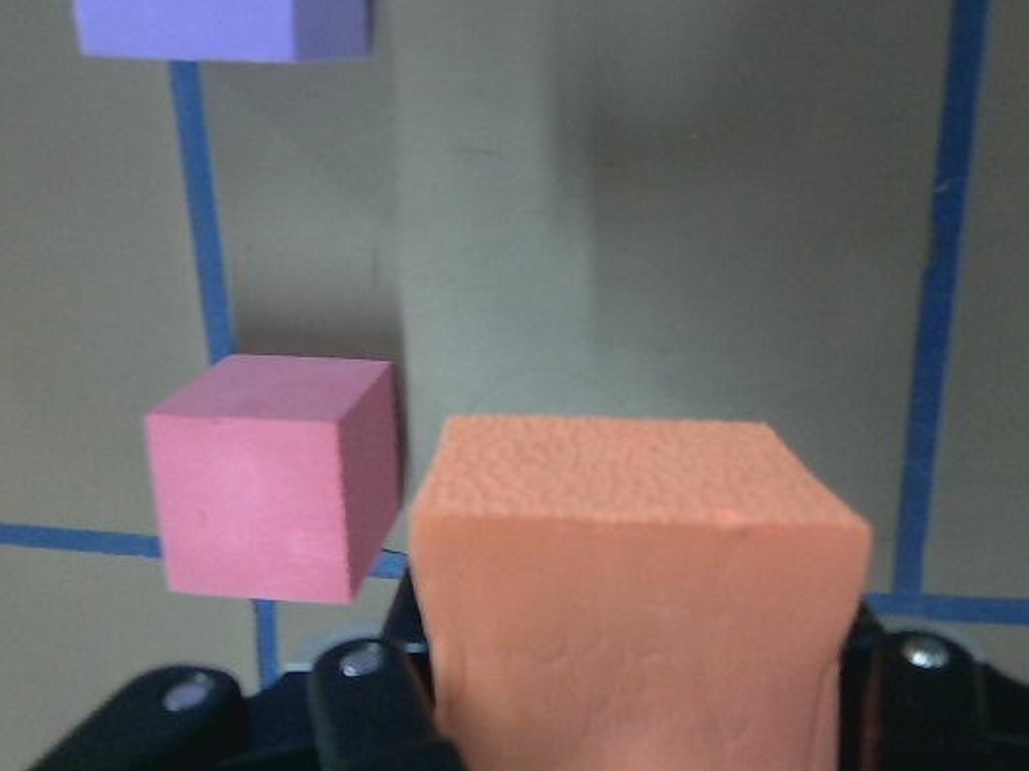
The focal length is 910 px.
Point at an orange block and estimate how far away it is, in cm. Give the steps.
Position in the image: (637, 587)
Endpoints: (424, 615), (853, 615)
Size in pixels = 853 - 424 = 429 px
Real size: about 5.5 cm
Distance from the camera = focal length * real size / size in pixels = 910 * 5.5 / 429 = 11.7 cm
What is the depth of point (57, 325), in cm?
32.7
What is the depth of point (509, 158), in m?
0.287
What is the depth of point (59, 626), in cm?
37.2
